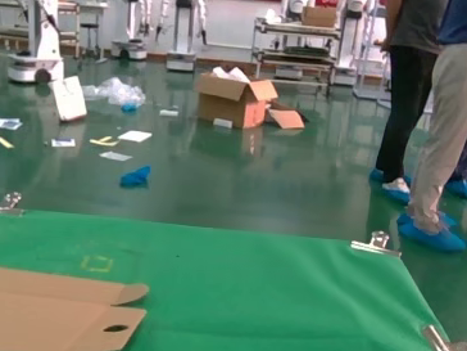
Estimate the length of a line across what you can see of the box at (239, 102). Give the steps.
Physical size ≈ 59.3 cm
Edge pixels: (199, 98), (265, 105)
Size in pixels = √((265 − 199)² + (105 − 98)²) = 66 px
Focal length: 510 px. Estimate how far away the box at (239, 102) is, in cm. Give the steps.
Depth = focal length × physical size ÷ size in pixels = 510 × 59.3 ÷ 66 = 458.2 cm
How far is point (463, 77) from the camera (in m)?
2.175
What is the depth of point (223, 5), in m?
6.347
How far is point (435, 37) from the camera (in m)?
2.514
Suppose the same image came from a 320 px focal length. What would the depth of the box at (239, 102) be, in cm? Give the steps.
Depth = focal length × physical size ÷ size in pixels = 320 × 59.3 ÷ 66 = 287.5 cm
